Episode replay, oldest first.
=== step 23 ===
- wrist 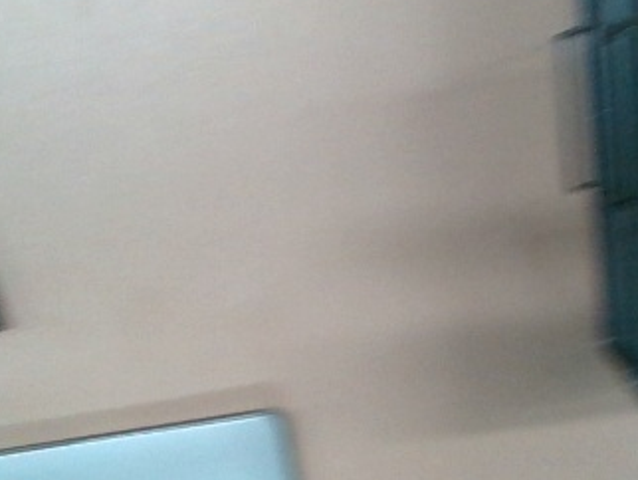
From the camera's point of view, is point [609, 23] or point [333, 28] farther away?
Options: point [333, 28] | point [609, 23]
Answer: point [333, 28]
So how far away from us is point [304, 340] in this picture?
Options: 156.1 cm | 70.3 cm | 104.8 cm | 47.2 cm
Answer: 47.2 cm
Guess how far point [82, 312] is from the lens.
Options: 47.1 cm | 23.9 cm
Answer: 47.1 cm
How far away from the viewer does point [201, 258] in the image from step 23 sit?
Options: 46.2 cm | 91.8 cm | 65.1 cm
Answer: 46.2 cm
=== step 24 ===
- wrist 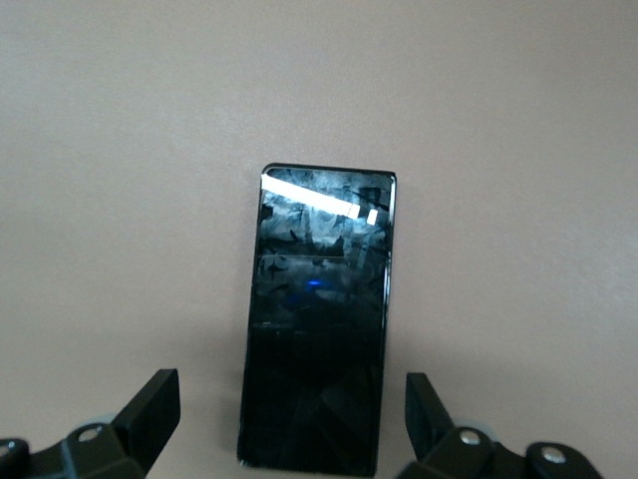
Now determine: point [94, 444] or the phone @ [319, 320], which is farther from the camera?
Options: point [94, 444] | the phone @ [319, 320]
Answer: the phone @ [319, 320]
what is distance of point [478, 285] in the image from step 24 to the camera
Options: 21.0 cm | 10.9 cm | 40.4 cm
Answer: 21.0 cm
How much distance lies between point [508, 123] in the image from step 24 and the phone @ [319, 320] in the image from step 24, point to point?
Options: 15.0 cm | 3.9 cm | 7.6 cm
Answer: 15.0 cm
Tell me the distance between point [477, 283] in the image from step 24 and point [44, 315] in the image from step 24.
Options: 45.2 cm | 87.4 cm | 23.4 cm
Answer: 23.4 cm
